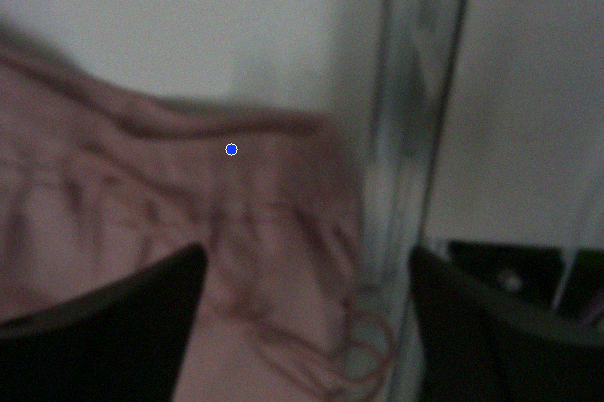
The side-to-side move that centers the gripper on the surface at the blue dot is 43mm to the left.
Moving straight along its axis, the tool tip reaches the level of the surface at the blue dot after 78mm.
